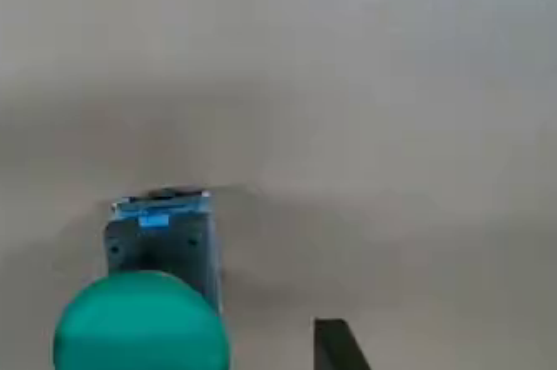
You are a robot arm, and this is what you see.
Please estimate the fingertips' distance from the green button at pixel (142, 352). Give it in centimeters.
2.0

